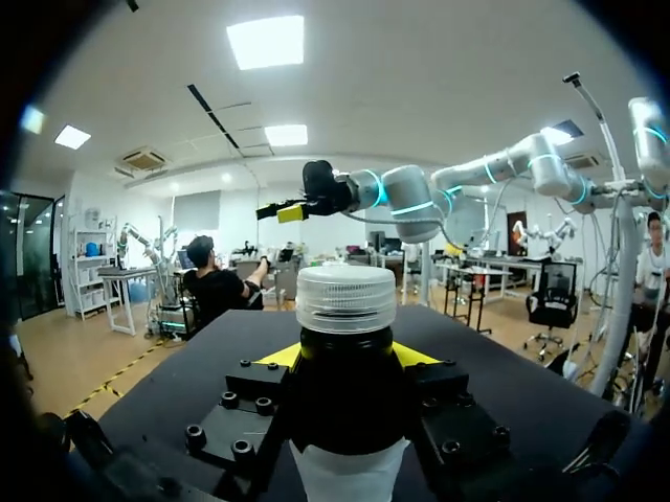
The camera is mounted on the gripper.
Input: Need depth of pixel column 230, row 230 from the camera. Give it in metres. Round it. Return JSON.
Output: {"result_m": 4.4}
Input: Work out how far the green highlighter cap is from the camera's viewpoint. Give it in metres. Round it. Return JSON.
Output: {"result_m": null}
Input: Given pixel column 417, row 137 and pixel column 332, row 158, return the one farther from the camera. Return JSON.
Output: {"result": "pixel column 332, row 158"}
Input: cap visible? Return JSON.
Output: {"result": true}
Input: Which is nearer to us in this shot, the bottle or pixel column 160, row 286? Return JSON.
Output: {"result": "bottle"}
